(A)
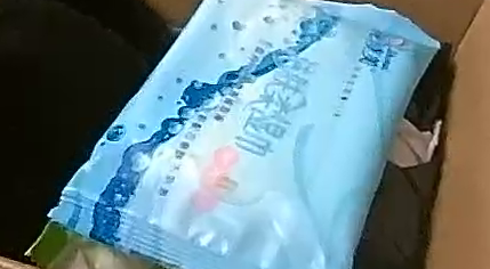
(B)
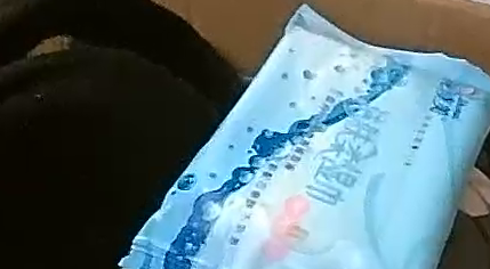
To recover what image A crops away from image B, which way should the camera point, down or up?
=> Up.
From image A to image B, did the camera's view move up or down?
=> Up.
